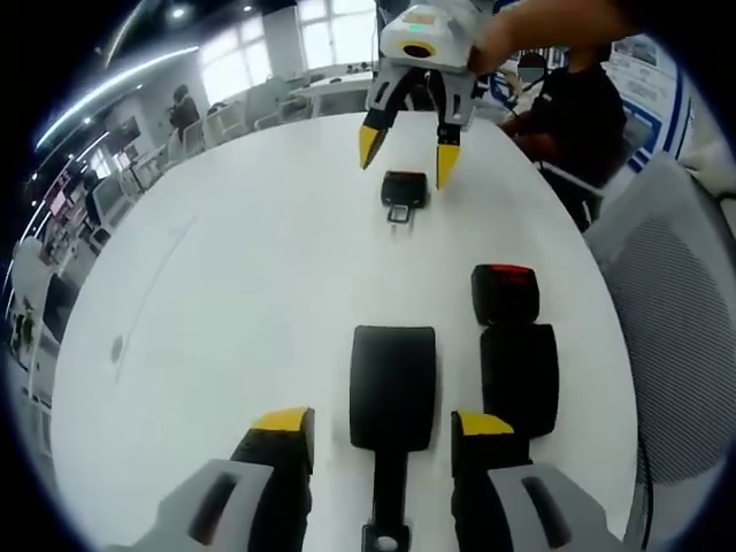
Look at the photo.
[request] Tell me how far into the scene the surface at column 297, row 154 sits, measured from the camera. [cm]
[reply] 37.9 cm.
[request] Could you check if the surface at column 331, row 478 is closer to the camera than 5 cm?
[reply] No.
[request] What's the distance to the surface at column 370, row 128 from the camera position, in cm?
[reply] 20.6 cm.
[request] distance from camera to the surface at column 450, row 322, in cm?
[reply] 17.6 cm.
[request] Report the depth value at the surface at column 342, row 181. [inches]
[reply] 11.7 in.
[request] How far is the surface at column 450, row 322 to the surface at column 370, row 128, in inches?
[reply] 7.9 in.
